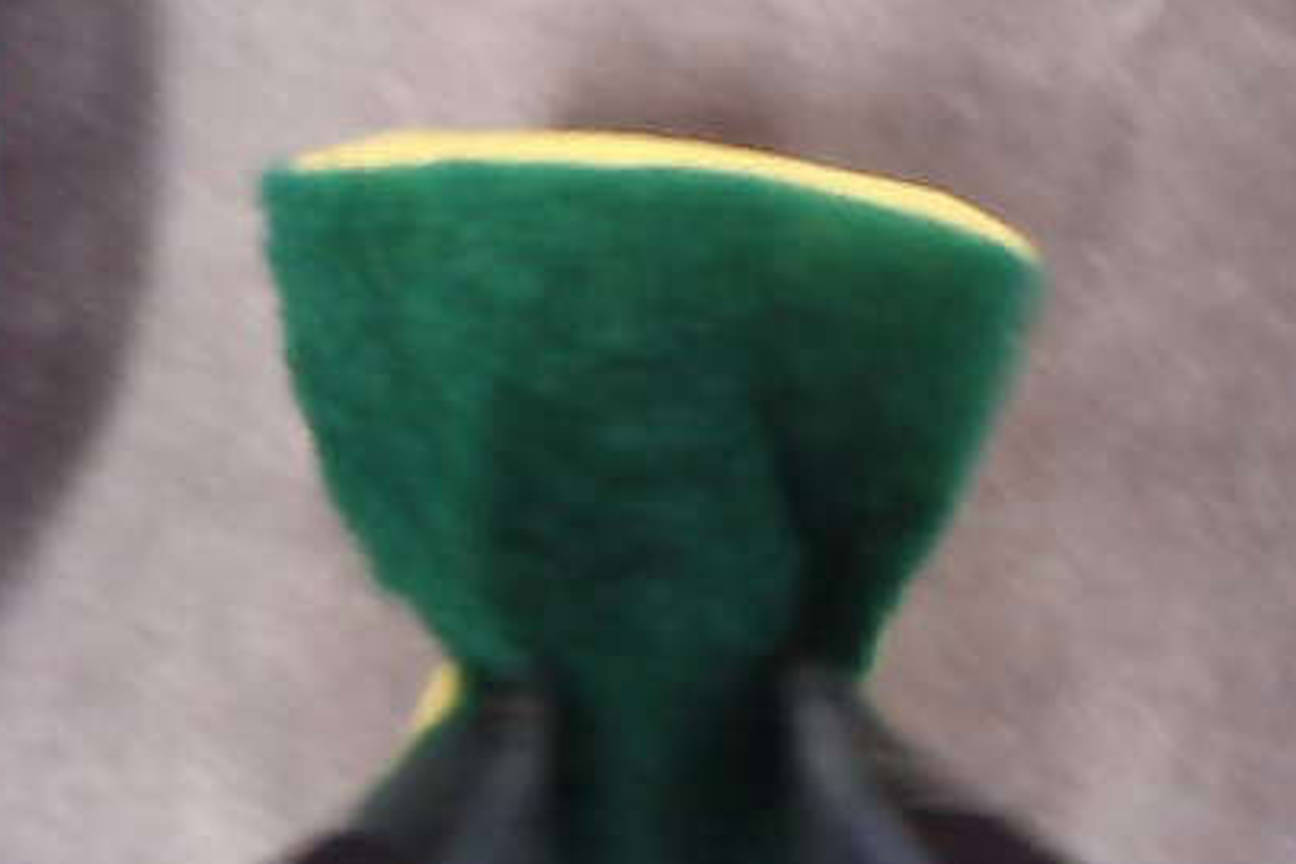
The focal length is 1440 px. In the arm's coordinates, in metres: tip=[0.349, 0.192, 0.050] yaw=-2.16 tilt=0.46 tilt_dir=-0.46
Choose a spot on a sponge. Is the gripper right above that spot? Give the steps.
Sponge: at (651, 401)
Going straight down, the gripper lands at: (670, 698)
Offset right in the image ≈ -0.003 m
Offset up in the image ≈ 0.027 m
Image right, in the arm's axes = (cos(yaw), sin(yaw)) = (cos(-2.16), sin(-2.16)) = (-0.556, -0.831)
Image up, in the arm's axes = (-sin(yaw), cos(yaw)) = (0.831, -0.556)
Move = offset right × image right + offset up × image up = -0.003 × (-0.556, -0.831) + 0.027 × (0.831, -0.556) = (0.024, -0.013) m
New position = tip + move = (0.349, 0.192) + (0.024, -0.013) = (0.373, 0.179) m
Length of the move = √(0.024² + (-0.013)²) = 0.027 m
Lined up (within 0.02 m)? 0.027 ≥ 0.02, so no
